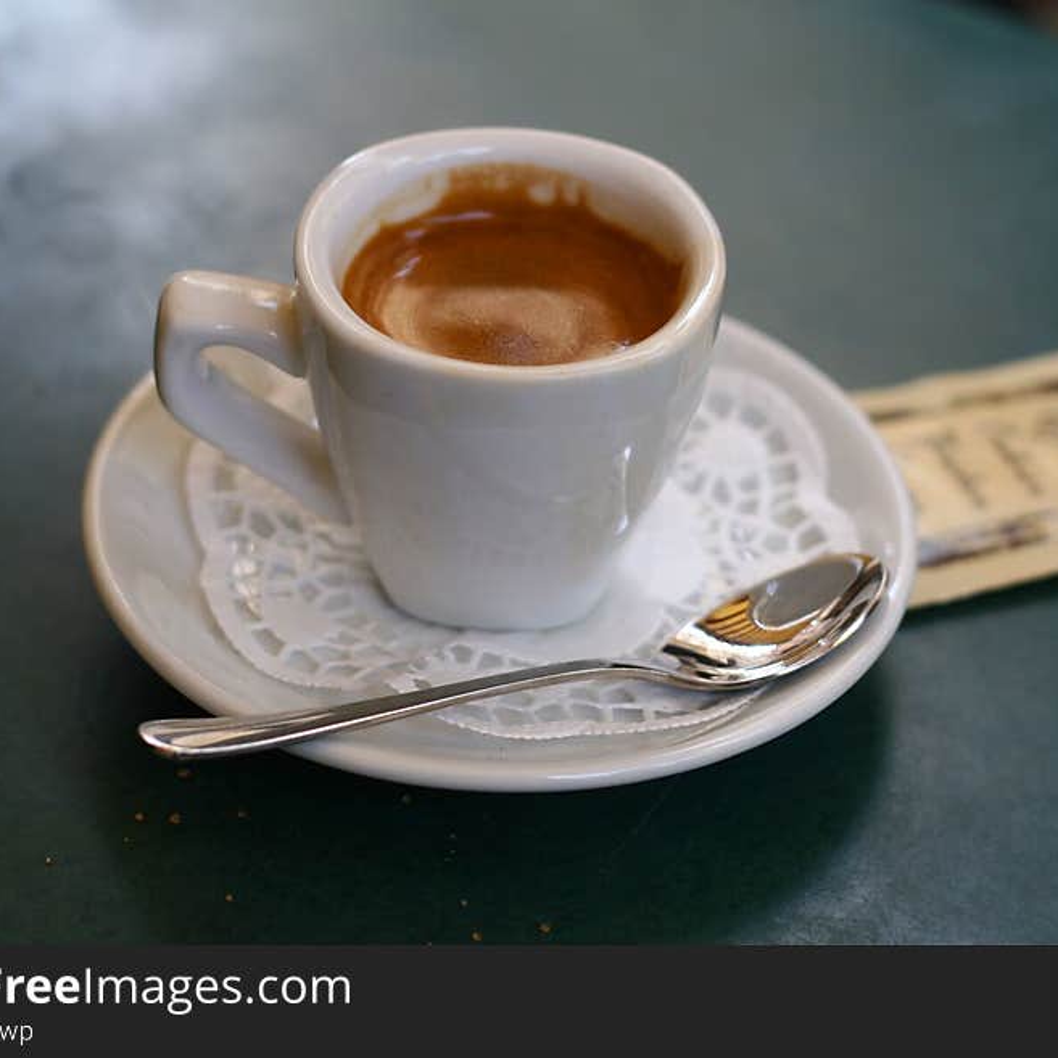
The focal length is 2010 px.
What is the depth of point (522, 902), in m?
0.275
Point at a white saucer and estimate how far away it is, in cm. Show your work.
Pixel: (438, 749)
Edges: (110, 607), (902, 607)
Size in the image = 902 - 110 = 792 px
Physical size ≈ 11.4 cm
Distance from the camera = focal length * physical size / size in the image = 2010 * 11.4 / 792 = 28.9 cm
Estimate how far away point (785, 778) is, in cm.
29.5
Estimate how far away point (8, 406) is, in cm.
35.4
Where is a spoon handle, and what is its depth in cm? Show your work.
Pixel: (361, 712)
Edges: (153, 746), (670, 673)
Size in the image = sqrt((670 - 153)^2 + (746 - 673)^2) = 522 px
Physical size ≈ 6.9 cm
Distance from the camera = focal length * physical size / size in the image = 2010 * 6.9 / 522 = 26.6 cm
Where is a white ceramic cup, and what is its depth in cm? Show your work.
Pixel: (450, 424)
Edges: (155, 342), (681, 429)
Size in the image = sqrt((681 - 155)^2 + (429 - 342)^2) = 533 px
Physical size ≈ 7.7 cm
Distance from the camera = focal length * physical size / size in the image = 2010 * 7.7 / 533 = 29.0 cm
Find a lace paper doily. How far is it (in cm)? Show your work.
Pixel: (649, 595)
Edges: (214, 614), (852, 532)
Size in the image = sqrt((852 - 214)^2 + (614 - 532)^2) = 643 px
Physical size ≈ 10.0 cm
Distance from the camera = focal length * physical size / size in the image = 2010 * 10.0 / 643 = 31.3 cm
